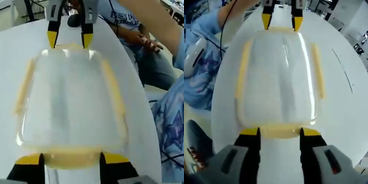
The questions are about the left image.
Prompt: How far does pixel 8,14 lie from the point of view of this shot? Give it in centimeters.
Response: 205.9 centimeters from the camera.

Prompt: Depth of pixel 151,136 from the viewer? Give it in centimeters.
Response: Depth: 24.3 centimeters.

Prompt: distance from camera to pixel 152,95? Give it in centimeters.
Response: 51.9 centimeters, roughly.

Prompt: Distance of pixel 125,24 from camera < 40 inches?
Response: yes

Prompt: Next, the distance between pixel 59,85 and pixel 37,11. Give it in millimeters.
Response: Somewhere around 2539 millimeters.

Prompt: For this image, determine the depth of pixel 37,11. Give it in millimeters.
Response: Depth: 1827 millimeters.

